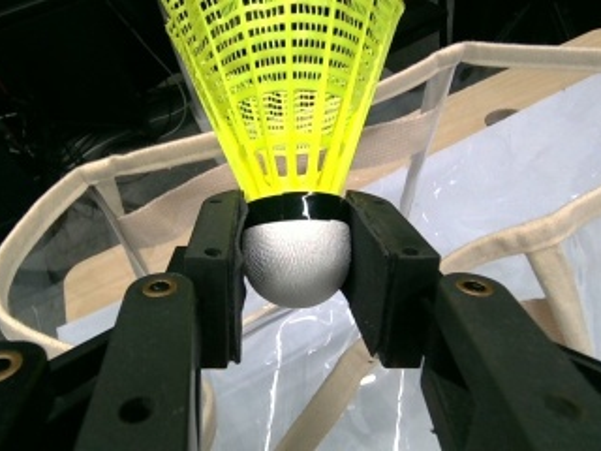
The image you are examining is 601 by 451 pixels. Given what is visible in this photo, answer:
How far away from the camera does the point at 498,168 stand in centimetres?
42.4

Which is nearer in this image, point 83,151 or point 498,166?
point 498,166

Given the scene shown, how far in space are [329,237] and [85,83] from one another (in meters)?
1.700

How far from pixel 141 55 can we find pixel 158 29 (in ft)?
0.524

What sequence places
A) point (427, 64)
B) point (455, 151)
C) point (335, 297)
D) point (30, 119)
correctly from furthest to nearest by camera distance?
point (30, 119)
point (455, 151)
point (335, 297)
point (427, 64)

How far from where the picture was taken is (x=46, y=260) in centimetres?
133.1

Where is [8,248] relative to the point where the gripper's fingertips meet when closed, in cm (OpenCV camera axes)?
(-11.4, 0.7, 3.7)

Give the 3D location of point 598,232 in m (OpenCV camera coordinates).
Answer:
(0.250, 0.006, 0.363)

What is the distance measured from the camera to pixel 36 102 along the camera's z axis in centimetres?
156.4

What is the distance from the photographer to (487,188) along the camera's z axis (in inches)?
16.08

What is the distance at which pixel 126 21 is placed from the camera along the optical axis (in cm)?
153.9

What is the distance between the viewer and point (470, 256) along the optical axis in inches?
5.95

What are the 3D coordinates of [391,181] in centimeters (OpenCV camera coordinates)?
(9.3, -4.5, 42.9)

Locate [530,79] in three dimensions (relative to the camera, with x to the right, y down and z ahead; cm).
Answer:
(29.3, -18.7, 54.5)

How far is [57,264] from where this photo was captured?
131.8 centimetres

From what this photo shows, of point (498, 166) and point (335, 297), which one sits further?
point (498, 166)

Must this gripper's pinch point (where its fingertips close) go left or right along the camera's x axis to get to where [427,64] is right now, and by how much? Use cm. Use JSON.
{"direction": "right", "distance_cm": 6.0}

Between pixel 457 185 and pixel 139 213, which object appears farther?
pixel 457 185

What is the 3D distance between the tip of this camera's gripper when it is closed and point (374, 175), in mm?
343

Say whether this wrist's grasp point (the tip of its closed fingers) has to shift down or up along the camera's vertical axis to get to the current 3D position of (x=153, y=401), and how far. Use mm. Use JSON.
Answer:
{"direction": "down", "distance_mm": 20}

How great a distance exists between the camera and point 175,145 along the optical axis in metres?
0.179

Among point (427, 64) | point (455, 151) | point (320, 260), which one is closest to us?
point (320, 260)

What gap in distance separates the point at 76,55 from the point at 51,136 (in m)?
0.452

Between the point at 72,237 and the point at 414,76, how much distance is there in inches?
58.27

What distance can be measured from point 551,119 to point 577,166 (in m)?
0.076

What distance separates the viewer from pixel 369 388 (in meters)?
0.301

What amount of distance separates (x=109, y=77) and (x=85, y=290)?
130.3cm
